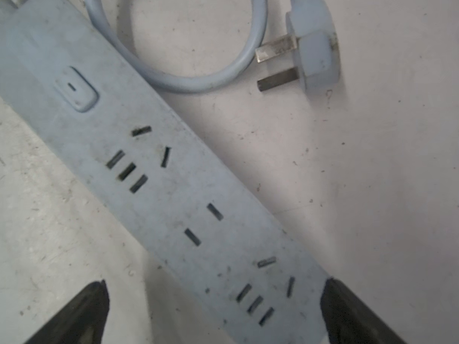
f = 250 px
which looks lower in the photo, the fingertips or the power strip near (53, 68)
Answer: The fingertips.
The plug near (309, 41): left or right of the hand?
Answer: Right.
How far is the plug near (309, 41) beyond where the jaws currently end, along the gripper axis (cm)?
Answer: 5.3 centimetres.
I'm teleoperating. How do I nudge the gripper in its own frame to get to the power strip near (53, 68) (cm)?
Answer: Left by 6.3 centimetres / up by 7.1 centimetres / forward by 3.8 centimetres.
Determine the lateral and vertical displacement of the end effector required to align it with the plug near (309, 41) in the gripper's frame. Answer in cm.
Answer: Right by 4.0 centimetres / up by 7.9 centimetres.
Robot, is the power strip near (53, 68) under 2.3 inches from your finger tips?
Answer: No.
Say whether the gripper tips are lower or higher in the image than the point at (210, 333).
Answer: Higher.
